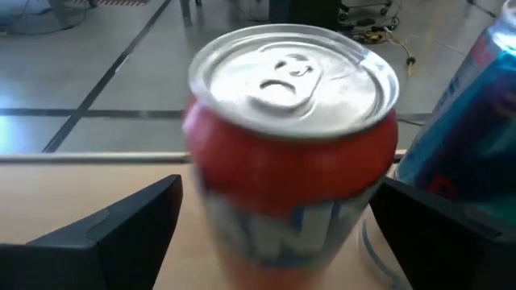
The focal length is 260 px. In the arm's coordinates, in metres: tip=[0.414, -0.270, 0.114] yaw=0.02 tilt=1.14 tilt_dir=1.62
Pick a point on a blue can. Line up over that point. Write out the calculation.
Blue can: pixel (472, 121)
Spot straight below the gripper: (281, 189)
Offset right in the picture ≈ 0.058 m
Offset up in the picture ≈ -0.003 m
Picture right, in the arm's axes = (cos(yaw), sin(yaw)) = (cos(0.02), sin(0.02)) = (1.000, 0.020)
Picture up, in the arm's axes = (-sin(yaw), cos(yaw)) = (-0.020, 1.000)
Move = offset right × picture right + offset up × picture up = 0.058 × (1.000, 0.020) + (-0.003) × (-0.020, 1.000) = (0.058, -0.002) m
New position = tip + move = (0.414, -0.270) + (0.058, -0.002) = (0.472, -0.272) m
Length of the move = √(0.058² + (-0.002)²) = 0.058 m
Lined up before the move (within 0.02 m)? 0.058 ≥ 0.02, so no
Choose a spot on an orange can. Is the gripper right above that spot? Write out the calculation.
Orange can: pixel (294, 153)
Spot straight below the gripper: (281, 189)
Offset right in the picture ≈ 0.002 m
Offset up in the picture ≈ -0.023 m (measured in the arm's xy plane; from this camera angle, the point appears above the landing spot)
Picture right, in the arm's axes = (cos(yaw), sin(yaw)) = (cos(0.02), sin(0.02)) = (1.000, 0.020)
Picture up, in the arm's axes = (-sin(yaw), cos(yaw)) = (-0.020, 1.000)
Move = offset right × picture right + offset up × picture up = 0.002 × (1.000, 0.020) + (-0.023) × (-0.020, 1.000) = (0.002, -0.023) m
New position = tip + move = (0.414, -0.270) + (0.002, -0.023) = (0.416, -0.293) m
Length of the move = √(0.002² + (-0.023)²) = 0.023 m
Lined up (within 0.02 m)? 0.023 ≥ 0.02, so no
